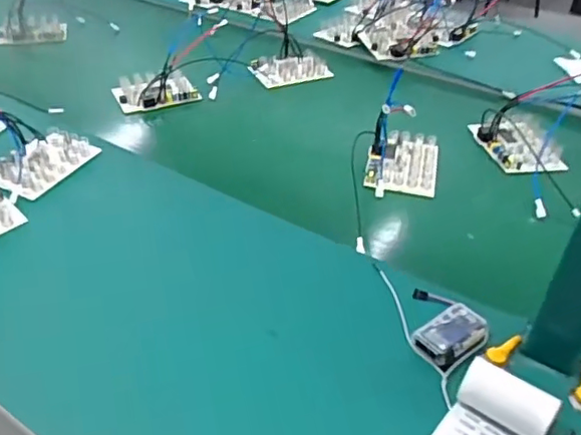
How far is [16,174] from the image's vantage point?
2.321 feet

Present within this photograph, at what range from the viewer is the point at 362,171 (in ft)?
2.498

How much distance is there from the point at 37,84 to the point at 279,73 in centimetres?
45.2

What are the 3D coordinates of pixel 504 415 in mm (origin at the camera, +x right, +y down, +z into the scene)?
(169, 157, 473)

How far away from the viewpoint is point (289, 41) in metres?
1.015

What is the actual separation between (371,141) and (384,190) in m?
0.077

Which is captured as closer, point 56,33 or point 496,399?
point 496,399

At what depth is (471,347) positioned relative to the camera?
0.520 meters

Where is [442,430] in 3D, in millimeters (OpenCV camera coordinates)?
(117, 166, 462)

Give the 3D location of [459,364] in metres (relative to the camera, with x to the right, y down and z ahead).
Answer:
(0.141, 0.124, 0.501)

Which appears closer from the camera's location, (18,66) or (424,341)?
(424,341)

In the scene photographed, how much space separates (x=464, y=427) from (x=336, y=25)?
839mm

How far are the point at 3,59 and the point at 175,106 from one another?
407 mm

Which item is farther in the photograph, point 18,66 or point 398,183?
point 18,66

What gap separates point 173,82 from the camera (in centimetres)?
94.0

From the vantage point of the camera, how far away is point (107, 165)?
747 millimetres

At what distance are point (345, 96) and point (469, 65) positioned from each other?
25.5 centimetres

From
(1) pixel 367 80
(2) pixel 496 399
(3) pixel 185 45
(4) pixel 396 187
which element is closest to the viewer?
(2) pixel 496 399

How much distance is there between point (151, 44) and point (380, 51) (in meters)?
0.435

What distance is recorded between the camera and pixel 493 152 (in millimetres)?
809

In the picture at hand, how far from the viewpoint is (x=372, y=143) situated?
0.775 m

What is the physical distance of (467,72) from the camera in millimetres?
1052

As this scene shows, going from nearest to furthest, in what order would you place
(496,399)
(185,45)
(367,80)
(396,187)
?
1. (496,399)
2. (396,187)
3. (185,45)
4. (367,80)
